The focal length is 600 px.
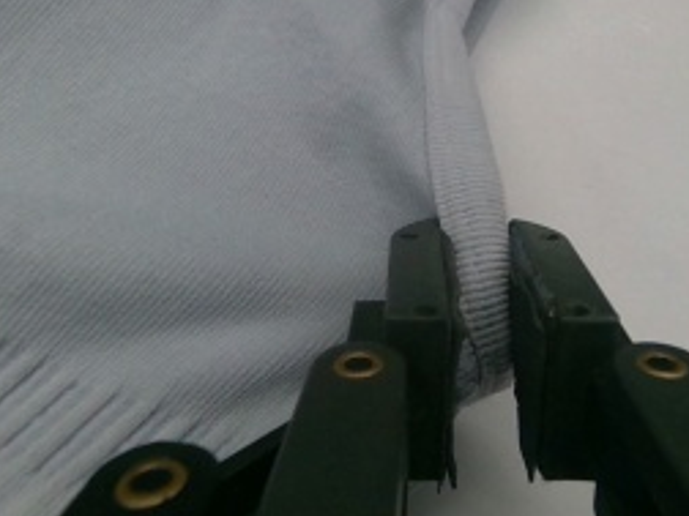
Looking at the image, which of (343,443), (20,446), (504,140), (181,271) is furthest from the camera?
(504,140)

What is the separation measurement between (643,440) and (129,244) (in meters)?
0.104

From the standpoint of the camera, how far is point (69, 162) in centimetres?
15.2

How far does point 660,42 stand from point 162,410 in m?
0.207

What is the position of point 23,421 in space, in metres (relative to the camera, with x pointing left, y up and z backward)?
(0.051, -0.026, -0.105)

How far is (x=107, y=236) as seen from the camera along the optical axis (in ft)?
0.426

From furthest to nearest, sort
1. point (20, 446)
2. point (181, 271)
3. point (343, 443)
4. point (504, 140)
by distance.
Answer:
1. point (504, 140)
2. point (181, 271)
3. point (20, 446)
4. point (343, 443)

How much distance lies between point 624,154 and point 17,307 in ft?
0.526

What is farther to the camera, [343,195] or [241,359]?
[343,195]

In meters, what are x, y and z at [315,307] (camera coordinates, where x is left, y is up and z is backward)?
(0.005, -0.010, -0.123)

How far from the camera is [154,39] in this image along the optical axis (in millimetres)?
179

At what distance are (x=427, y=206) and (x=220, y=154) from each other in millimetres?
56

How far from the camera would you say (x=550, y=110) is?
0.179 meters

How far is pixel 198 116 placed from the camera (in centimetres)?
16.5

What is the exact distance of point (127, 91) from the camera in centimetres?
17.1

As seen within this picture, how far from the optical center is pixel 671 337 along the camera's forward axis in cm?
14.0

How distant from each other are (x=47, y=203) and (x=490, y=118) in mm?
118

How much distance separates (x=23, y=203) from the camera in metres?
0.138

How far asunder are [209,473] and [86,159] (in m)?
0.114

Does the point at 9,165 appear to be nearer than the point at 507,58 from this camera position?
Yes

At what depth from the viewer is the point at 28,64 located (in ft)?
0.576

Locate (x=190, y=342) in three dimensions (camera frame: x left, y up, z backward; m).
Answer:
(0.028, -0.016, -0.117)
